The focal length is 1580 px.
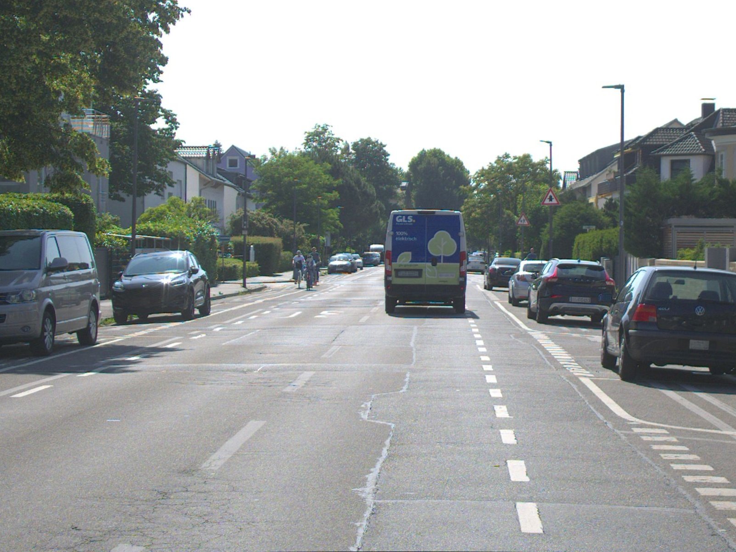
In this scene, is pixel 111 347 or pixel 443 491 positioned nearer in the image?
pixel 443 491

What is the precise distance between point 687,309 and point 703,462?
7181 mm

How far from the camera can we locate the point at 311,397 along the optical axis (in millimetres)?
16235

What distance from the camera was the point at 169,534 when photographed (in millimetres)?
8535

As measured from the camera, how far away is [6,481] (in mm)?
10244

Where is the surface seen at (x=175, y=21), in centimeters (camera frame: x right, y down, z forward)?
(-374, -492, 3074)

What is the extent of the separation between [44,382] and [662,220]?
1605 inches

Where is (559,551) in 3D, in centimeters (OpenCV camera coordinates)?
(98, 140, 809)

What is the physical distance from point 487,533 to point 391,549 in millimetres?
682

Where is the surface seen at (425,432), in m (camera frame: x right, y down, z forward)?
(0.49, 1.31, 13.29)

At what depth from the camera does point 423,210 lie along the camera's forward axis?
38.4 m

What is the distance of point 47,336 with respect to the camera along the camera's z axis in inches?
923

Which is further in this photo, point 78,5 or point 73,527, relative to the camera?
point 78,5

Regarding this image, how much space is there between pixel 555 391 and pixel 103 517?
907cm

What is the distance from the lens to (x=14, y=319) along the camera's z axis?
22919 millimetres

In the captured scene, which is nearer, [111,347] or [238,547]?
[238,547]

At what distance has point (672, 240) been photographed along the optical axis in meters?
56.3

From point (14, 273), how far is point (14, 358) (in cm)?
143

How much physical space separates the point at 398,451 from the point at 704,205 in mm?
46254

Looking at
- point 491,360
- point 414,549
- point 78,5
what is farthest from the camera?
point 78,5

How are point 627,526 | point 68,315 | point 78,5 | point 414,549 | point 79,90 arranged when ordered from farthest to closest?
point 79,90 → point 78,5 → point 68,315 → point 627,526 → point 414,549

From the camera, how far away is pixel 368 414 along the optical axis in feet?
48.2

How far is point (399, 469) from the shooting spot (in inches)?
431
